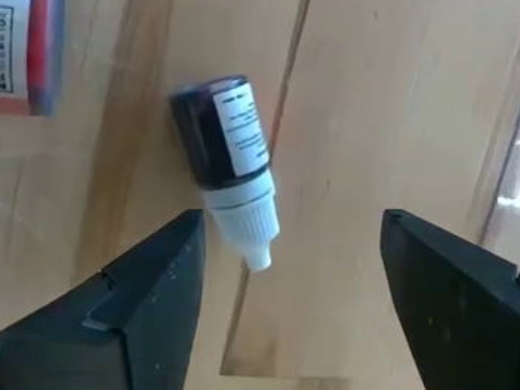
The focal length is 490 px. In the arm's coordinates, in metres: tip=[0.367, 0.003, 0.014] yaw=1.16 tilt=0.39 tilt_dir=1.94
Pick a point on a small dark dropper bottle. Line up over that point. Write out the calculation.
Small dark dropper bottle: at (225, 167)
Going straight down, the gripper lands at: (285, 223)
Offset right in the image ≈ -0.016 m
Offset up in the image ≈ 0.015 m
Image right, in the arm's axes = (cos(yaw), sin(yaw)) = (cos(1.16), sin(1.16)) = (0.399, 0.917)
Image up, in the arm's axes = (-sin(yaw), cos(yaw)) = (-0.917, 0.399)
Move = offset right · image right + offset up · image up = -0.016 · (0.399, 0.917) + 0.015 · (-0.917, 0.399) = (-0.020, -0.009) m
Target = tip + move = (0.367, 0.003) + (-0.020, -0.009) = (0.347, -0.006) m
Distance to move = √((-0.020)² + (-0.009)²) = 0.022 m
Lined up already (within 0.02 m)? 0.022 ≥ 0.02, so no
